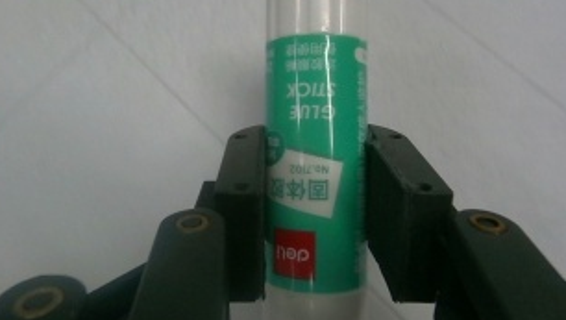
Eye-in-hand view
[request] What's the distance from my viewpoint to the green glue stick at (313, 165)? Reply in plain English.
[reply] The distance from the camera to the green glue stick at (313, 165) is 77 millimetres.
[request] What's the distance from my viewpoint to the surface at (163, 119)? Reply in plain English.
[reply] The distance from the camera to the surface at (163, 119) is 152 millimetres.
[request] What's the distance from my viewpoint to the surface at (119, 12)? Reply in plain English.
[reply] The distance from the camera to the surface at (119, 12) is 159 millimetres.
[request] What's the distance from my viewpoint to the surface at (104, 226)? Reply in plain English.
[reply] The distance from the camera to the surface at (104, 226) is 147 millimetres.
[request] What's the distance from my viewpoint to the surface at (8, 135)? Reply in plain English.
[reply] The distance from the camera to the surface at (8, 135) is 153 millimetres.
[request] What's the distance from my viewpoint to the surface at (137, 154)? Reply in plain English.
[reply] The distance from the camera to the surface at (137, 154) is 150 millimetres.
